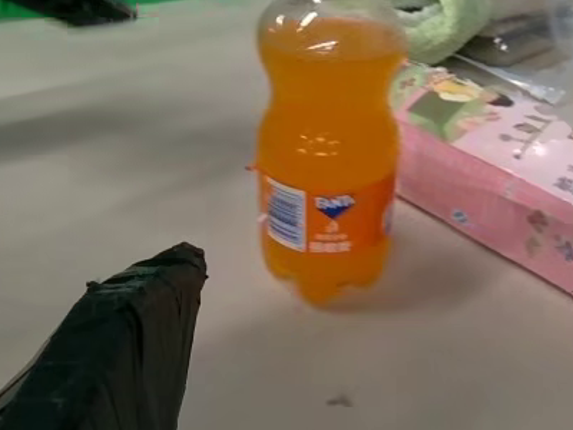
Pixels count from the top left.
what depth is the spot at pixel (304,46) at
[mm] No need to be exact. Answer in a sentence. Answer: In this image, the depth of the spot at pixel (304,46) is roughly 208 millimetres.
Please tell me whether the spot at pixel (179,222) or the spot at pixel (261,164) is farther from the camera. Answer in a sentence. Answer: Of the spot at pixel (179,222) and the spot at pixel (261,164), the one with the larger depth is the spot at pixel (179,222).
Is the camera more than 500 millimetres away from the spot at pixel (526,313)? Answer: Nope.
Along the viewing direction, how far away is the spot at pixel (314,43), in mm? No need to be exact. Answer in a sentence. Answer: From where the picture was taken, the spot at pixel (314,43) is about 208 millimetres away.
